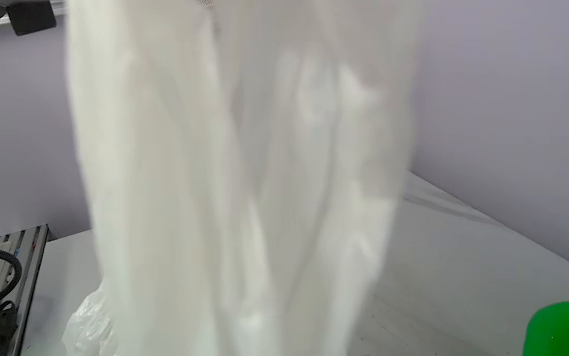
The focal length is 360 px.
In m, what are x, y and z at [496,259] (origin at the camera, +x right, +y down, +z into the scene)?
(0.273, 0.094, 0.590)

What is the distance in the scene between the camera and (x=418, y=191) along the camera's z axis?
734mm

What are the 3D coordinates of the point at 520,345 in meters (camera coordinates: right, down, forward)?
(0.237, 0.158, 0.483)

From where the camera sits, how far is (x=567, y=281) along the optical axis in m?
0.56

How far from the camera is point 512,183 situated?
638 mm

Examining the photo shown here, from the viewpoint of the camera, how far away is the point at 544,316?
0.39 metres

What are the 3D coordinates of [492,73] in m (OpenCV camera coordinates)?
(0.299, -0.152, 0.604)

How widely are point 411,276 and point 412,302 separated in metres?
0.04

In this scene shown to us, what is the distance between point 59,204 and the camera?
2.170 feet

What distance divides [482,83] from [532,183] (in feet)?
0.48

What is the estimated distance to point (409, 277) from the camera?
56.1cm

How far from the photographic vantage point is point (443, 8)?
0.63 meters

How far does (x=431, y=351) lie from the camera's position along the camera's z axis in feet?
0.30

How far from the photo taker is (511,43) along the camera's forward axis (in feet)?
1.86
